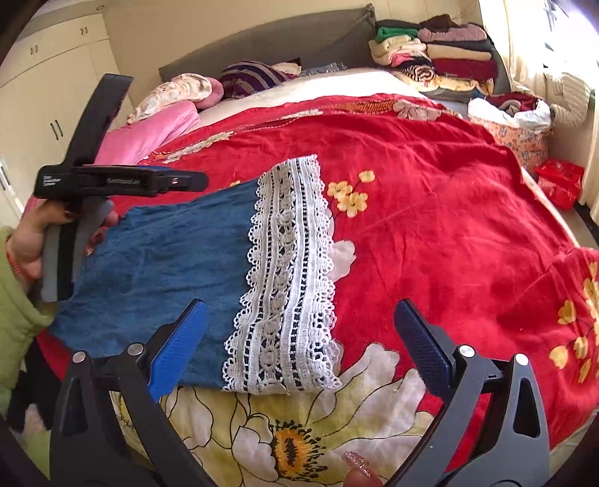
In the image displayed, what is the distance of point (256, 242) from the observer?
0.606 ft

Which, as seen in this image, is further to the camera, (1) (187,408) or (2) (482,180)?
(2) (482,180)

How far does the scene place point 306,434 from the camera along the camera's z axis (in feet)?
0.30

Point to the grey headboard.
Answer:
(270,38)

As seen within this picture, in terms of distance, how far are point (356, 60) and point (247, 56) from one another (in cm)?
94.6

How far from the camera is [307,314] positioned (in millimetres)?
120

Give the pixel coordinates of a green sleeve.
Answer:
[19,318]

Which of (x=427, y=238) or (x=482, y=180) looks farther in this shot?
(x=482, y=180)

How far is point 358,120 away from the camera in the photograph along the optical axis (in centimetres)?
32.7

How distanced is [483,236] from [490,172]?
0.10 metres

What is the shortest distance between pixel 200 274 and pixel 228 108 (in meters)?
1.14

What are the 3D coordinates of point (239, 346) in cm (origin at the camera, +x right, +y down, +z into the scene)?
(-3.5, 6.3, 12.4)

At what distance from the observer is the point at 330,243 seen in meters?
0.17

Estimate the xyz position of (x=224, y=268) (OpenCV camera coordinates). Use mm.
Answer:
(-61, 23, 180)

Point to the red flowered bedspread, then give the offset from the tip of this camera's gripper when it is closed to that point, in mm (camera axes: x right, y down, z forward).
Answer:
[431,210], offset (112, -61, 45)

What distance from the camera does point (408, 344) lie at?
85mm

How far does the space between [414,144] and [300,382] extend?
0.29 meters

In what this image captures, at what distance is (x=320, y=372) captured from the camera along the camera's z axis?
0.313ft

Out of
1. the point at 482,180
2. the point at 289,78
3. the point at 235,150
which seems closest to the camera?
the point at 482,180

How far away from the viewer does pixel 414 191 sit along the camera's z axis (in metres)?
0.20
